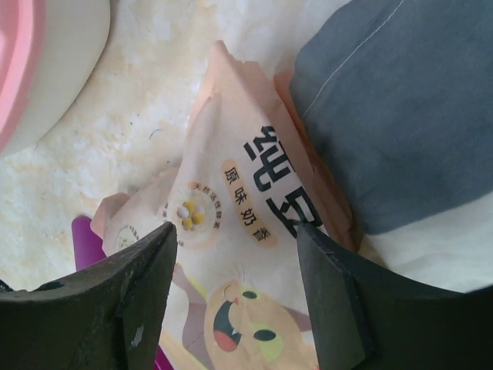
Right now, the beige cat-printed paper bag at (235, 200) is 1.6 cm from the gripper tips.
Measured at the fingertips, my distance to the grey cloth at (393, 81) is 9.3 cm.
Aligning the TCP with the salmon-pink litter box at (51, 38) requires a shift to the left.
The gripper's remaining advance to be level with the salmon-pink litter box is 11.7 cm.
